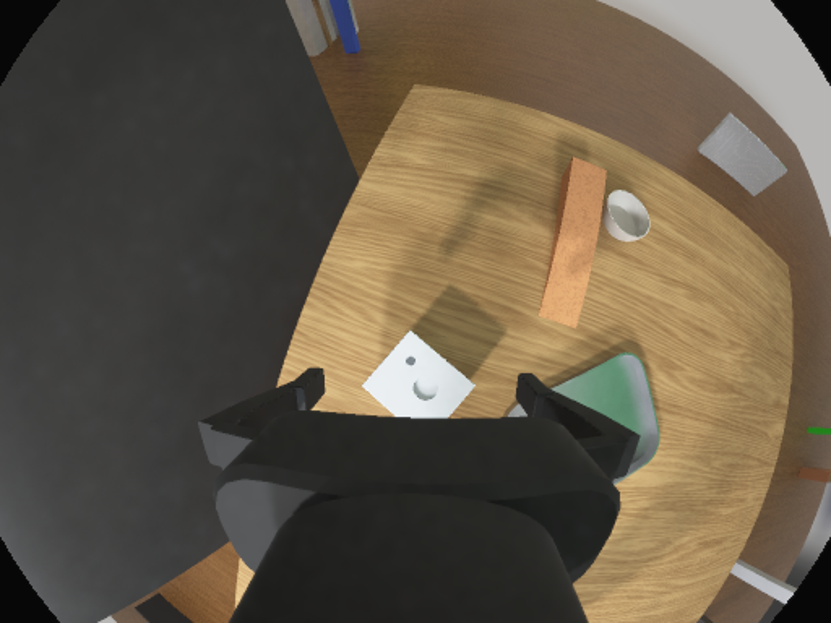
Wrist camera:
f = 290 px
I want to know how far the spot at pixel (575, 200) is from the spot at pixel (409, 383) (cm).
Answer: 25.1
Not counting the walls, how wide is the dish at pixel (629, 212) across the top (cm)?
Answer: 6.0
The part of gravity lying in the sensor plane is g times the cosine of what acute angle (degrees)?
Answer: 78
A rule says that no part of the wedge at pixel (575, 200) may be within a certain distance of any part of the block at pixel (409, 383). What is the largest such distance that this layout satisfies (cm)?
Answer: 9.6
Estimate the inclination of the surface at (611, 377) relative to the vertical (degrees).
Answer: 90
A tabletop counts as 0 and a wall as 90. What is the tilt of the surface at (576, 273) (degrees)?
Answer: 13
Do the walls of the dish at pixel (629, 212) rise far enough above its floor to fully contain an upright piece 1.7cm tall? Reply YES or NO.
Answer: YES
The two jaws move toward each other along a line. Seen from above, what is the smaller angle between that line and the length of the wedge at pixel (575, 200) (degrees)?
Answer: 73
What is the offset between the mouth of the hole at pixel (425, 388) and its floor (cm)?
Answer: 0.4
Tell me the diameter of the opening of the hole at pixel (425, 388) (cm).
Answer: 1.9
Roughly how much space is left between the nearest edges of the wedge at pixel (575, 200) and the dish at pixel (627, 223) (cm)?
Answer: 0.9
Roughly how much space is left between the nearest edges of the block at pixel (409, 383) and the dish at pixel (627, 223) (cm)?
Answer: 23.3
